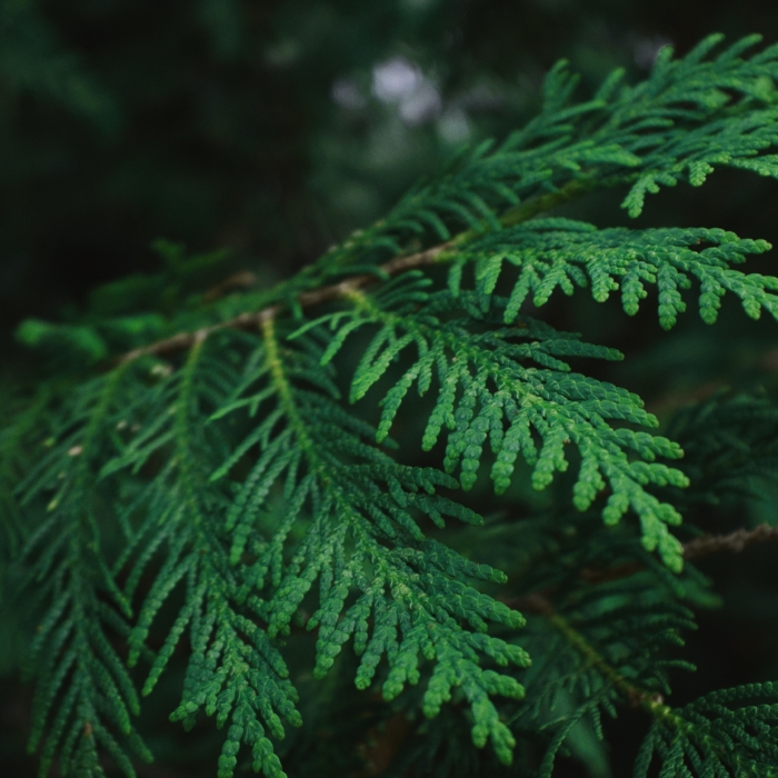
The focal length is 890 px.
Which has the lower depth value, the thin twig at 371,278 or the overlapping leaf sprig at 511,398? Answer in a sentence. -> When the thin twig at 371,278 and the overlapping leaf sprig at 511,398 are compared by distance to the camera, the closer is the overlapping leaf sprig.
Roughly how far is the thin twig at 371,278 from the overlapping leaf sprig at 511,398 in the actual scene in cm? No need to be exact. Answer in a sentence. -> distance from the thin twig at 371,278 to the overlapping leaf sprig at 511,398 is roughly 7 cm
